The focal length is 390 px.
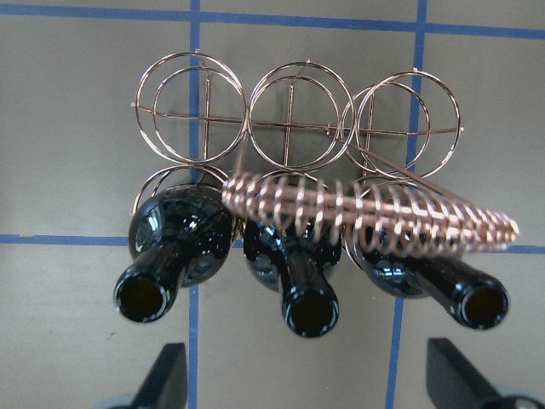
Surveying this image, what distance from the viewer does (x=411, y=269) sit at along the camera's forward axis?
10.20 inches

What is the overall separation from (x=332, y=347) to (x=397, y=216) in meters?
0.39

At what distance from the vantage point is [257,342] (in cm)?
45.7

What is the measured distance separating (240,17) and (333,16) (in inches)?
3.79

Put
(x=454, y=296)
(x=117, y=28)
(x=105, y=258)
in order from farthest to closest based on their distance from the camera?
(x=105, y=258)
(x=117, y=28)
(x=454, y=296)

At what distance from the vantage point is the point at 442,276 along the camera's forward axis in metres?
0.22

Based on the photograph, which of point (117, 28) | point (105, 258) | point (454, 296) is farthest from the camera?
point (105, 258)

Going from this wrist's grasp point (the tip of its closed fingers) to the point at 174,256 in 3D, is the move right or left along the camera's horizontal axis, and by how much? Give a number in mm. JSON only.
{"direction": "left", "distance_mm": 65}

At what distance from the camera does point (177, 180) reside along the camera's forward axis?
426 mm

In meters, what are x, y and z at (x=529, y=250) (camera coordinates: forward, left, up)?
(0.456, -0.293, -0.056)

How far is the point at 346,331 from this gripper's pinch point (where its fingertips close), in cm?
32.1

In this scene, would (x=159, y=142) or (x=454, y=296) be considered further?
(x=159, y=142)

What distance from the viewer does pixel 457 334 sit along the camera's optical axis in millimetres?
468

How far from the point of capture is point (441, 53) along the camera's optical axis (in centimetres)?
41.9

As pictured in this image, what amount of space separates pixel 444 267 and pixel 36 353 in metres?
0.46

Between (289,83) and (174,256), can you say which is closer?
(174,256)

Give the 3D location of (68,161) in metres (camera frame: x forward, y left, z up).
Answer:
(0.418, 0.222, 0.043)

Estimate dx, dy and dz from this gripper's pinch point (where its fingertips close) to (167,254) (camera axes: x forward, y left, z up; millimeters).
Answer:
(45, 68, 33)

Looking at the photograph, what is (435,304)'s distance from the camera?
46.1 centimetres

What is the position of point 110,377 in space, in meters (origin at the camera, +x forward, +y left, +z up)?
(0.456, 0.195, -0.204)

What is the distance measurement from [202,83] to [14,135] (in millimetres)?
204

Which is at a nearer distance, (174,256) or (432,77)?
(174,256)

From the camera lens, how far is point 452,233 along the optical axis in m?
0.12

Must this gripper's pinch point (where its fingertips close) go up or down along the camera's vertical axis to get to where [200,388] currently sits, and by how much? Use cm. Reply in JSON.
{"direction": "down", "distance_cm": 16.0}

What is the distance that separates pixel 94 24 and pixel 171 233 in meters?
0.28

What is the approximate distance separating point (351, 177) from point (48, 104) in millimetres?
328

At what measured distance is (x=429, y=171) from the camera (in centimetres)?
43.0
